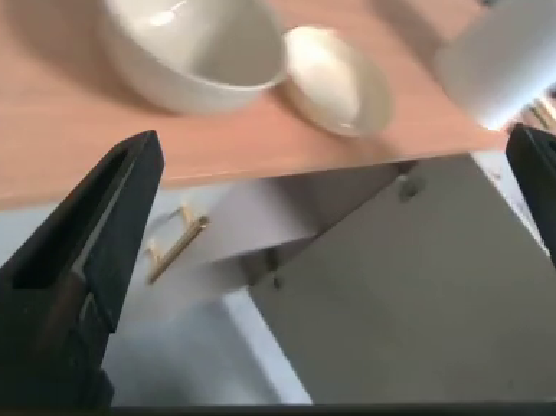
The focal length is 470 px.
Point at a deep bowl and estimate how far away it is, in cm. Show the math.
Location: (189, 22)
Edges: (100, 28), (281, 28)
Size in the image = 281 - 100 = 181 px
Physical size ≈ 14.1 cm
Depth = focal length * physical size / size in the image = 470 * 14.1 / 181 = 36.6 cm
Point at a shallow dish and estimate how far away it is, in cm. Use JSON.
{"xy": [337, 81], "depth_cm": 53.1}
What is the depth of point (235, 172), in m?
0.35
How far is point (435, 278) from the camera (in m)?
0.74
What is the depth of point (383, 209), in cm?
78.2
